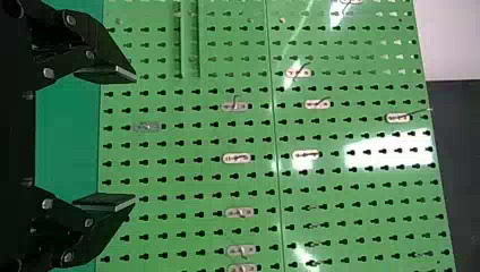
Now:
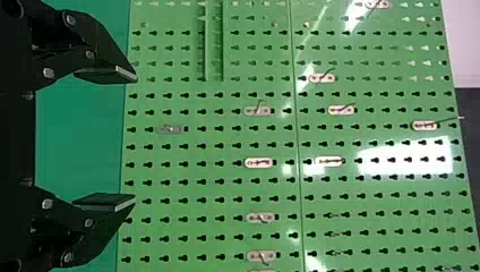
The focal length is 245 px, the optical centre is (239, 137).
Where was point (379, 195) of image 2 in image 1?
[356, 186]
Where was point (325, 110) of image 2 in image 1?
[302, 104]
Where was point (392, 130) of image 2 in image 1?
[367, 123]
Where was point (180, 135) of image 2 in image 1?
[158, 133]
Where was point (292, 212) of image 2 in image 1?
[271, 206]
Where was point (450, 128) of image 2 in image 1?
[421, 120]
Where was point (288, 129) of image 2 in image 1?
[265, 124]
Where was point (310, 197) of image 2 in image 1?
[289, 191]
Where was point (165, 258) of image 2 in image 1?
[145, 256]
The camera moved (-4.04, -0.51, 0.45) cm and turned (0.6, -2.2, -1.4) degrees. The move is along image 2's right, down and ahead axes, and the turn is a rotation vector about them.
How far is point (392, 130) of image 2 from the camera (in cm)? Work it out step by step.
Same point in image 1: (367, 123)
Lens distortion: small
Corrected for the turn = (367, 123) rotated by (-0.6, 2.2, 1.4) degrees = (379, 129)
Disparity in x = 379 - 392 = -13 px
Pixels from centre = 379 - 239 = 140 px
Depth = (focal length * move right - pixels from centre * move ahead) / disparity = (245 * (-4.04) - 140 * 0.45) / (-13) = (-989.8 - 63) / (-13) = -1052.8 / (-13) = 81.0 cm
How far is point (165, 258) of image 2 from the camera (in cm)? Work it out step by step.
Same point in image 1: (145, 256)
Lens distortion: small
Corrected for the turn = (145, 256) rotated by (-0.6, 2.2, 1.4) degrees = (152, 255)
Disparity in x = 152 - 165 = -13 px
Pixels from centre = 152 - 239 = -87 px
Depth = (focal length * move right - pixels from centre * move ahead) / disparity = (245 * (-4.04) - (-87) * 0.45) / (-13) = (-989.8 - (-39.15)) / (-13) = -950.65 / (-13) = 73.1 cm
